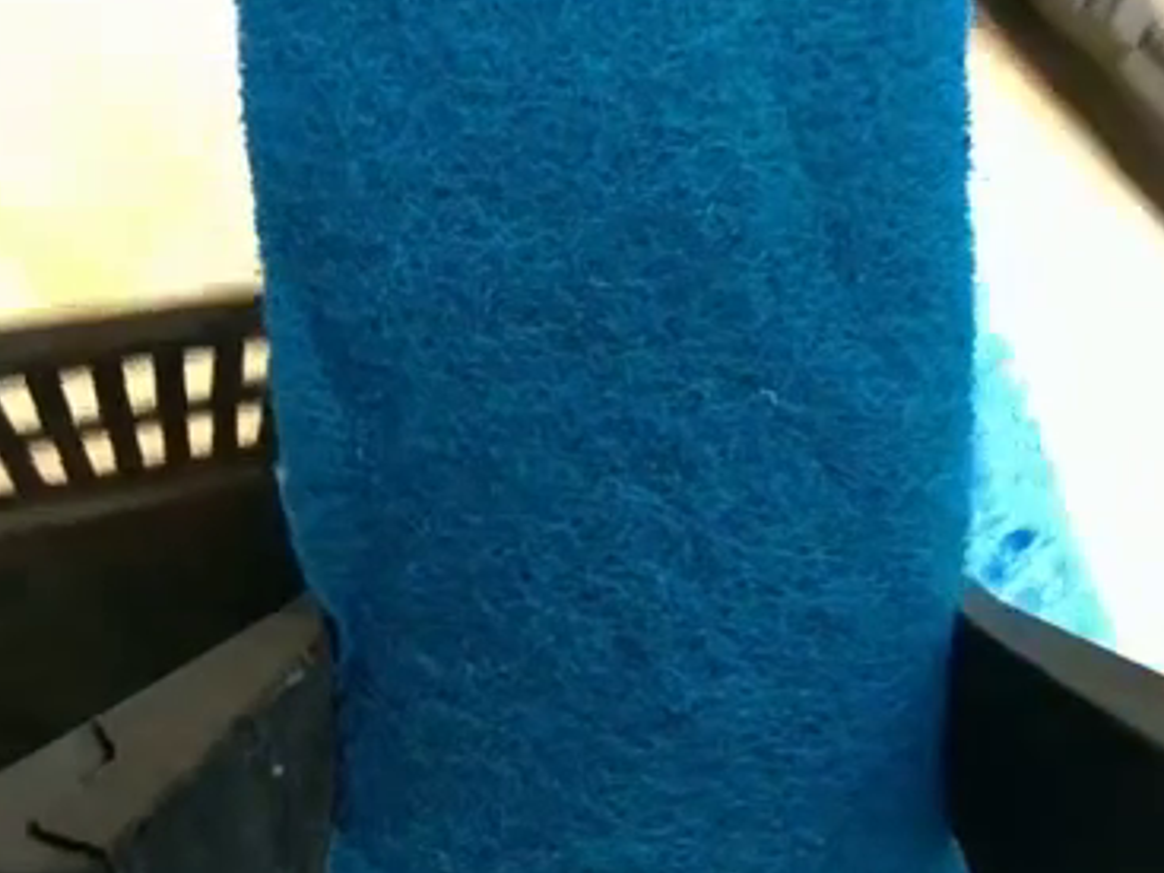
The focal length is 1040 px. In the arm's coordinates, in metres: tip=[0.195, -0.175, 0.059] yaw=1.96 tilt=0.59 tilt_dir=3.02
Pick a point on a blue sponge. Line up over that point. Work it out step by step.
Blue sponge: pixel (607, 506)
Spot straight below the gripper: (650, 645)
Gap right in the picture ≈ -0.013 m
Gap up in the picture ≈ 0.012 m
Picture right, in the arm's axes = (cos(yaw), sin(yaw)) = (cos(1.96), sin(1.96)) = (-0.379, 0.925)
Picture up, in the arm's axes = (-sin(yaw), cos(yaw)) = (-0.925, -0.379)
Move = gap right * picture right + gap up * picture up = -0.013 * (-0.379, 0.925) + 0.012 * (-0.925, -0.379) = (-0.006, -0.017) m
Target = tip + move = (0.195, -0.175) + (-0.006, -0.017) = (0.189, -0.192) m
Distance to move = sqrt((-0.006)^2 + (-0.017)^2) = 0.018 m
Already lined up (within 0.02 m)? 0.018 < 0.02, so yes
